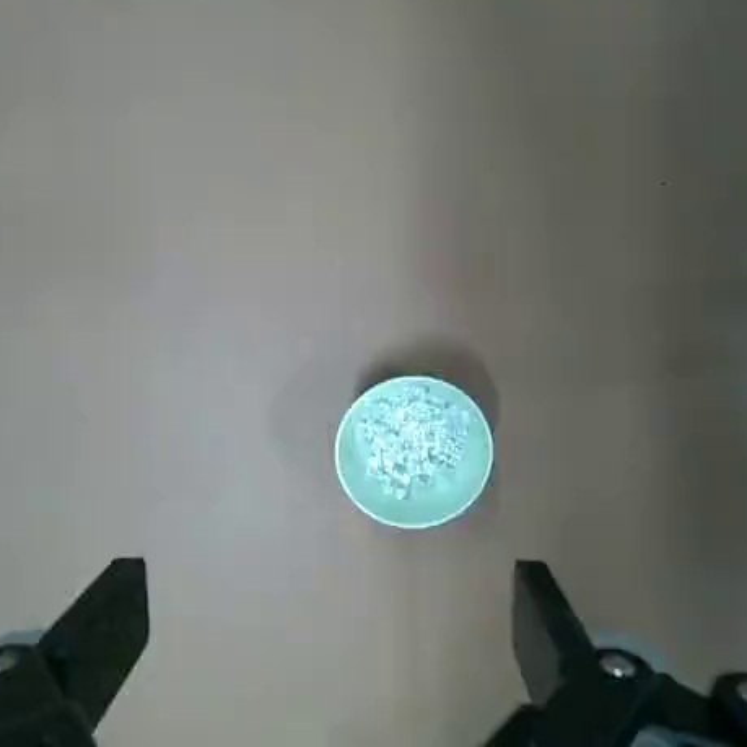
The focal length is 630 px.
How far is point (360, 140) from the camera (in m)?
0.549
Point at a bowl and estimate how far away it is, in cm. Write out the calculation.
Position in the image: (415, 453)
Edges: (334, 452), (493, 452)
Size in the image = 493 − 334 = 159 px
True size ≈ 13.8 cm
Depth = focal length × true size / size in the image = 630 × 13.8 / 159 = 54.7 cm
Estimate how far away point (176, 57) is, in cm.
53.9
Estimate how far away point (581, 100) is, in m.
0.541
